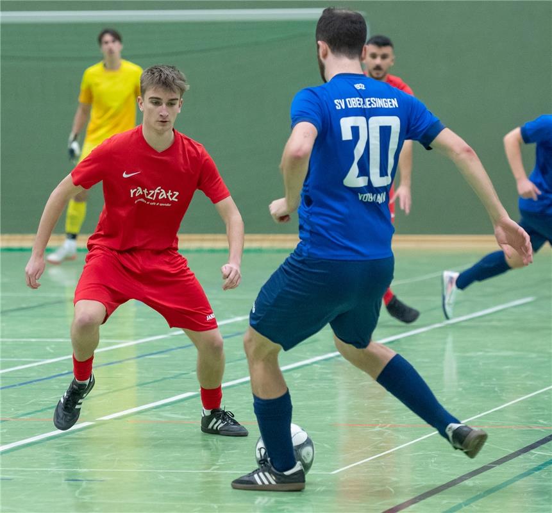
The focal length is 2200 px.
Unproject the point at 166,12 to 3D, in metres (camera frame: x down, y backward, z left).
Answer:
(-3.06, -27.64, 1.38)

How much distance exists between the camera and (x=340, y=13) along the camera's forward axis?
884 centimetres

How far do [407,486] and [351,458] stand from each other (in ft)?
3.08

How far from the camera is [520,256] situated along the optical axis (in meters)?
9.43

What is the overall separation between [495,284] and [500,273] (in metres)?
5.32

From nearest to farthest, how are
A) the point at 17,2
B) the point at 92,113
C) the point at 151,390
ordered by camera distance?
the point at 151,390, the point at 92,113, the point at 17,2

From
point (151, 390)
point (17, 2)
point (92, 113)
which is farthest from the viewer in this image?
point (17, 2)

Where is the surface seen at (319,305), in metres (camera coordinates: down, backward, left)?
(0.20, -8.80, -0.17)

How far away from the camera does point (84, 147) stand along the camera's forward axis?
84.4ft

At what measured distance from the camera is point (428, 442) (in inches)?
429

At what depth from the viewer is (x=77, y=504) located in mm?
8953

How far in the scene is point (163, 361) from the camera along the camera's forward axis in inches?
602

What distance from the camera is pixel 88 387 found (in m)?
11.2

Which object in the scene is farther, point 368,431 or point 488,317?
point 488,317

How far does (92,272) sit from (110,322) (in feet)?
24.8

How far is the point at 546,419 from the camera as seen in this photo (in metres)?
11.8

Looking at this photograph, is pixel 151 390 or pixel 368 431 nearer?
pixel 368 431

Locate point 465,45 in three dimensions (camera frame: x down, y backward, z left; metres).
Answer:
(-2.84, -29.61, -2.55)

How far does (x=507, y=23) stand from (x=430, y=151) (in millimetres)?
1991

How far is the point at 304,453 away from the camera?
9.61m

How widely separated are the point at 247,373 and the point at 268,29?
1492cm

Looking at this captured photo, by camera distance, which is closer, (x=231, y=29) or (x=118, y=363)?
(x=118, y=363)

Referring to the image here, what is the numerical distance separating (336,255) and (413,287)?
1359cm
